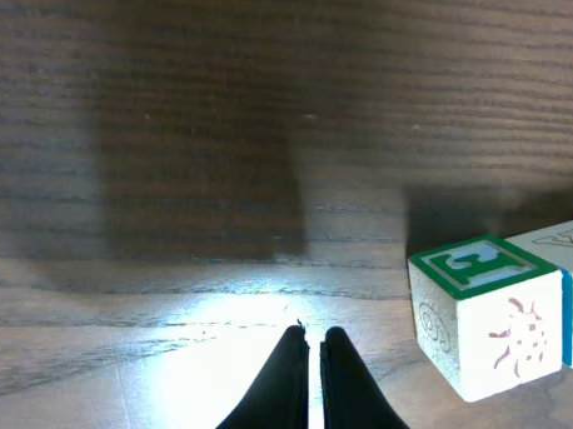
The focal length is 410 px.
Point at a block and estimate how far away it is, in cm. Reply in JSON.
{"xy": [484, 287], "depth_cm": 9.8}
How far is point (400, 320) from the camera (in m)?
0.130
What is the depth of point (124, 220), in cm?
10.3
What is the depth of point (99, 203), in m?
0.101
